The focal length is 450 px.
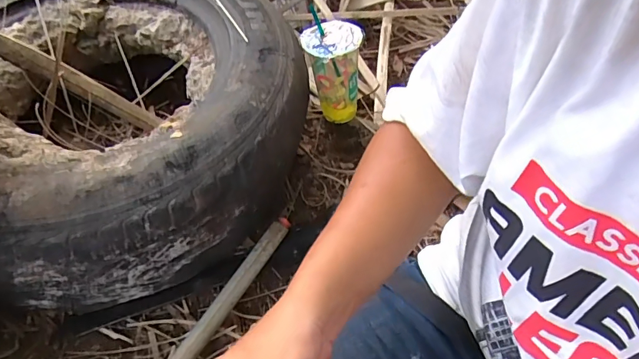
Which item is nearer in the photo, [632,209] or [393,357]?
[632,209]

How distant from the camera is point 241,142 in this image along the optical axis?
0.51 m

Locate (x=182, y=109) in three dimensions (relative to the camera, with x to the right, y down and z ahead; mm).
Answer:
(-192, -98, 632)

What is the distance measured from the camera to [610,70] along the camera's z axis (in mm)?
210

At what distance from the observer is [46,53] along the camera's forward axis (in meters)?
0.67

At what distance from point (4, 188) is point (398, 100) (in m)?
0.40

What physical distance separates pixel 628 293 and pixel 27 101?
2.482ft

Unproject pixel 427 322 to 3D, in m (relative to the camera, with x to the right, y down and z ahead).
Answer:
(0.108, 0.143, 0.452)

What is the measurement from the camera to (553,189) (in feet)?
0.81

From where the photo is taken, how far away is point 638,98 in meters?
0.20

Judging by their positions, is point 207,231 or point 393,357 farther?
point 207,231

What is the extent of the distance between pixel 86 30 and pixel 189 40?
0.17 meters

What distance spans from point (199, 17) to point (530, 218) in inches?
23.28

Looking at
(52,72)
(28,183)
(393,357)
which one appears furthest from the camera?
(52,72)

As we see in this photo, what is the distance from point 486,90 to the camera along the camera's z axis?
271 mm

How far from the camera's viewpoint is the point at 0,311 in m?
0.58

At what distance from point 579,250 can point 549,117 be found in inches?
3.05

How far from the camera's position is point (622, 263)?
9.67 inches

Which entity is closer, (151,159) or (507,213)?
(507,213)

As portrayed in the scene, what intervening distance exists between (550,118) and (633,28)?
55mm

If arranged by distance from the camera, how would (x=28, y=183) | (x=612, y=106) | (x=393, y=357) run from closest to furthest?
(x=612, y=106) → (x=393, y=357) → (x=28, y=183)

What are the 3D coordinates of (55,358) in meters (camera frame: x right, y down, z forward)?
(-0.323, 0.219, 0.556)

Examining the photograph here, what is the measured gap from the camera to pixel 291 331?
28.5 centimetres
